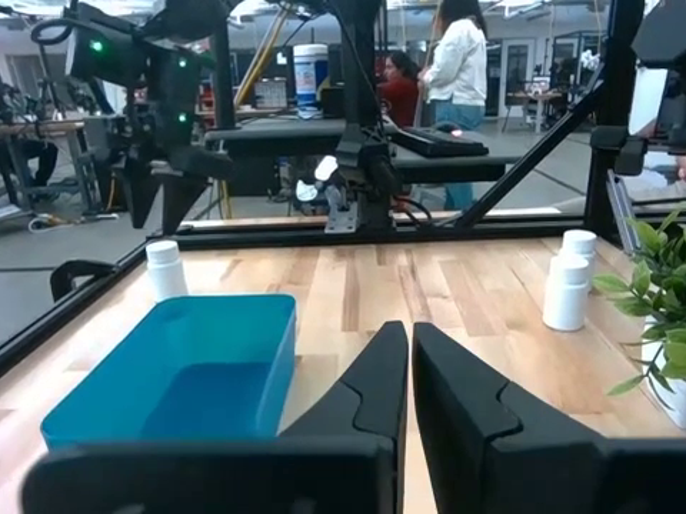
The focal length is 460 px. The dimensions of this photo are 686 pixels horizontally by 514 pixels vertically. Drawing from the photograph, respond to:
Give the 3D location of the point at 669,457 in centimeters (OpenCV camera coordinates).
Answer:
(2.5, 1.5, 3.3)

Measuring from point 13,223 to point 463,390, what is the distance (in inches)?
169.06

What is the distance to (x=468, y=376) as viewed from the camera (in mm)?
75

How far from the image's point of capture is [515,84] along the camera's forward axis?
3865 millimetres

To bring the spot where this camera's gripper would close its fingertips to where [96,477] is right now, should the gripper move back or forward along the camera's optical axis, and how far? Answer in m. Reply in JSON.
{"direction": "back", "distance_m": 0.073}

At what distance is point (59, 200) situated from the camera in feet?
12.72

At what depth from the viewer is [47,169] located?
380.2 cm

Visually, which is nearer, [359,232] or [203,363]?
[203,363]

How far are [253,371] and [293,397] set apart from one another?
5.6 centimetres

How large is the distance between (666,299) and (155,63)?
50.4 centimetres

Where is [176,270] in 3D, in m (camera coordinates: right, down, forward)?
(-0.189, 0.016, 0.538)

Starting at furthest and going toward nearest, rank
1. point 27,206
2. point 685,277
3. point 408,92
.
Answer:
point 27,206 → point 408,92 → point 685,277

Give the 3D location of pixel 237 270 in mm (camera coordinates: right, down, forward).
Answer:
(-155, 21, 697)

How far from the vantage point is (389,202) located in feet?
2.51

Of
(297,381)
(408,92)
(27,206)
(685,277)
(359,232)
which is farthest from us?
(27,206)

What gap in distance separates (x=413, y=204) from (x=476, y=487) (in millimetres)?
752

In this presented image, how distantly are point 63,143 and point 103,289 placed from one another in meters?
3.80

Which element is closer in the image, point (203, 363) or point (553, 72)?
point (203, 363)

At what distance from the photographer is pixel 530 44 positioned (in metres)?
3.76

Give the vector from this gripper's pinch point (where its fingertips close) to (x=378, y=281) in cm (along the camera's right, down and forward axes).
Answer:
(3.2, 1.4, 52.0)

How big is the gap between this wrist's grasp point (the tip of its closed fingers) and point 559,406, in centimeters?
33.4

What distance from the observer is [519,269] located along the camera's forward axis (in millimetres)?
638

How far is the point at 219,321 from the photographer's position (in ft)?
1.47

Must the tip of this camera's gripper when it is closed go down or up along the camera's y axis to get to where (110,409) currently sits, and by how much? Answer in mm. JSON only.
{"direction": "down", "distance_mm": 94}

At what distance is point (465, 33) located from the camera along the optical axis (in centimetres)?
213.1

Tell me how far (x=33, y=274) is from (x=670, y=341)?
3179mm
